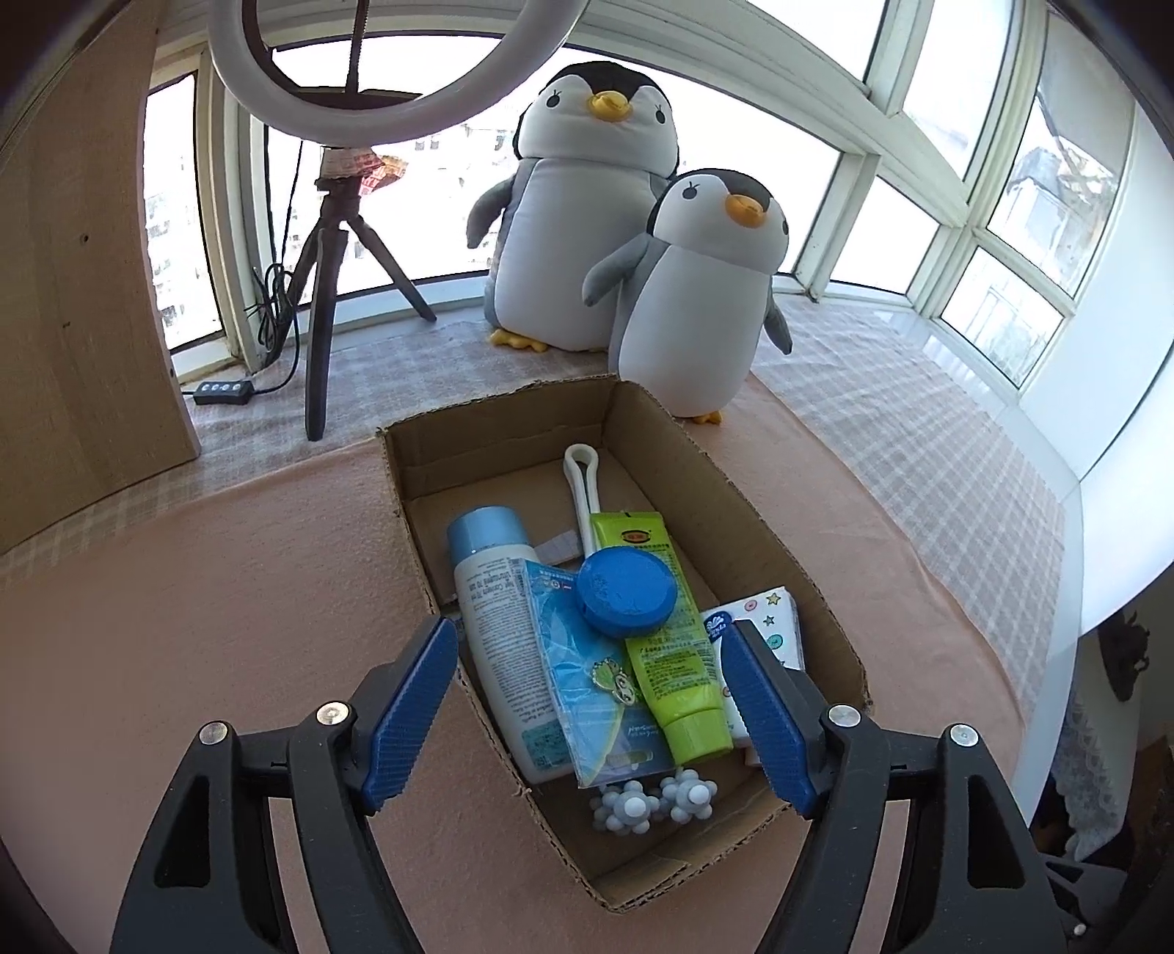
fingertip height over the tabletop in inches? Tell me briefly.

To bring its tips level with the tabletop, the hand must descend 4.4 inches.

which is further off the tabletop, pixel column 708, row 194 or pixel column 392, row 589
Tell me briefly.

Of pixel column 708, row 194 and pixel column 392, row 589, pixel column 708, row 194 is higher.

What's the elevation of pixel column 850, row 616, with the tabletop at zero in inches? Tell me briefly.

Pixel column 850, row 616 is 0.0 inches above the tabletop.

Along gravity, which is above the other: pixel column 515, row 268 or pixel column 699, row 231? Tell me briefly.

Of pixel column 515, row 268 and pixel column 699, row 231, pixel column 699, row 231 is higher.

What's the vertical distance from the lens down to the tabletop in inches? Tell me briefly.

The camera is 9.1 inches above the tabletop.

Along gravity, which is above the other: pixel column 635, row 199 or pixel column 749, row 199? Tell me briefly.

The one that's higher is pixel column 749, row 199.

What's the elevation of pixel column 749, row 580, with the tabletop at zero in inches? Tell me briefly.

Relative to the tabletop, the height of pixel column 749, row 580 is 1.3 inches.

